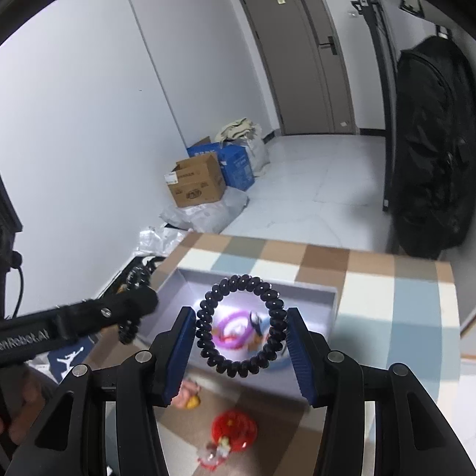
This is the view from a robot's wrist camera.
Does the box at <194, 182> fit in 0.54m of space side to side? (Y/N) Y
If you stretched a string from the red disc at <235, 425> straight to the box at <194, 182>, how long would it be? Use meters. 1.083m
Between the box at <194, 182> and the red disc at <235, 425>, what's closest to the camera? The red disc
